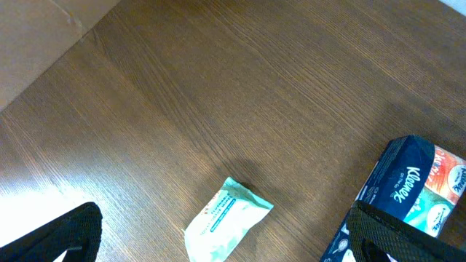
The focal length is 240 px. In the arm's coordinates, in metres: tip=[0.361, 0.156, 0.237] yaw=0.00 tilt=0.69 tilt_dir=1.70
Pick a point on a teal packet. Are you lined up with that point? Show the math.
Teal packet: pixel (235, 209)
Where the gripper would land if lowered vertically: (250, 195)
Error right in the image ≈ -0.018 m
Error up in the image ≈ -0.017 m
Image right, in the arm's axes = (cos(yaw), sin(yaw)) = (cos(0.00), sin(0.00)) = (1.000, 0.000)
Image up, in the arm's axes = (-sin(yaw), cos(yaw)) = (0.000, 1.000)
Move = error right × image right + error up × image up = -0.018 × (1.000, 0.000) + (-0.017) × (0.000, 1.000) = (-0.018, -0.017) m
Goal = tip + move = (0.361, 0.156) + (-0.018, -0.017) = (0.343, 0.139) m
Distance to move = √((-0.018)² + (-0.017)²) = 0.025 m
Lined up (within 0.02 m)? 0.025 ≥ 0.02, so no
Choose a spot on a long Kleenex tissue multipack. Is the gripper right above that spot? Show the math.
Long Kleenex tissue multipack: pixel (413, 188)
Where the gripper would land if lowered vertically: (250, 195)
Error right in the image ≈ 0.180 m
Error up in the image ≈ 0.010 m
Image right, in the arm's axes = (cos(yaw), sin(yaw)) = (cos(0.00), sin(0.00)) = (1.000, 0.000)
Image up, in the arm's axes = (-sin(yaw), cos(yaw)) = (0.000, 1.000)
Move = error right × image right + error up × image up = 0.180 × (1.000, 0.000) + 0.010 × (0.000, 1.000) = (0.180, 0.010) m
Goal = tip + move = (0.361, 0.156) + (0.180, 0.010) = (0.541, 0.166) m
Distance to move = √(0.180² + 0.010²) = 0.180 m
Lined up (within 0.02 m)? 0.180 ≥ 0.02, so no
